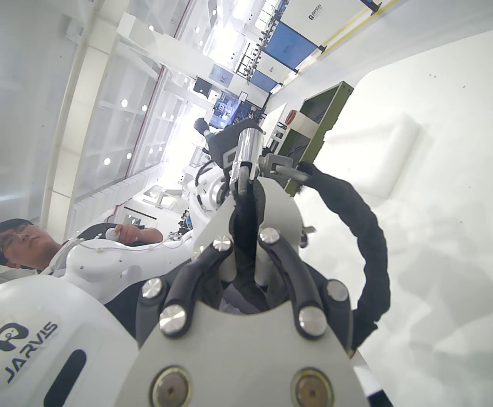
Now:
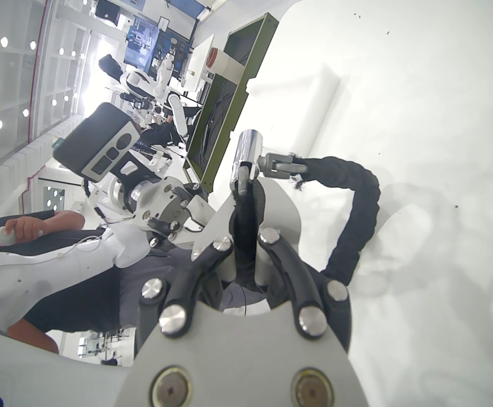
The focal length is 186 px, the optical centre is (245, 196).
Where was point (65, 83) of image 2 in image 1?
[161, 138]
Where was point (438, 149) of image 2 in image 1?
out of view
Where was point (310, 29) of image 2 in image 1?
[386, 90]
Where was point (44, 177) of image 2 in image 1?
[128, 206]
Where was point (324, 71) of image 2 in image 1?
[405, 119]
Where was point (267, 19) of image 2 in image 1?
[342, 86]
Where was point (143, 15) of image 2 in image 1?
[228, 91]
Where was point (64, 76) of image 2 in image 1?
[163, 132]
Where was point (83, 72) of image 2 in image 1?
[176, 131]
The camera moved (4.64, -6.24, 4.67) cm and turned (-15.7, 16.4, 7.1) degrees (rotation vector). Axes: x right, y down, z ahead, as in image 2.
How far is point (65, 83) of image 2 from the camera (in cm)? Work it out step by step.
Same point in image 1: (161, 138)
Lens distortion: too large to triangulate
Depth by eye ≈ 472.5 cm
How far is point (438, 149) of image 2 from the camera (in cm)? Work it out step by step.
Same point in image 1: out of view, so can't triangulate
Depth by eye ≈ 19.8 cm
